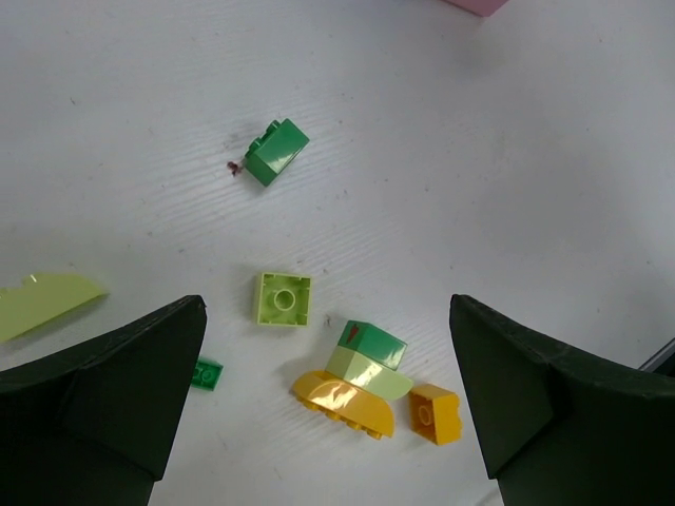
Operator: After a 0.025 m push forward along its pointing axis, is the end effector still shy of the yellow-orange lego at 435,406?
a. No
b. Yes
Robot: a.
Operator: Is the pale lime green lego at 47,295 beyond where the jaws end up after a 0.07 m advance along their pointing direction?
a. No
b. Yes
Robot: a.
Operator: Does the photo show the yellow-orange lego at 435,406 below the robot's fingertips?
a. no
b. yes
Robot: b.
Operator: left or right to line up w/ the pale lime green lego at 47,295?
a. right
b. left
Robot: b.
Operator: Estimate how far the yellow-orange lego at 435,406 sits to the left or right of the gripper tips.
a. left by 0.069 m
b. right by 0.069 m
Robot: b.
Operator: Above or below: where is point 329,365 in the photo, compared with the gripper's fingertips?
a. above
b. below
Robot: b.
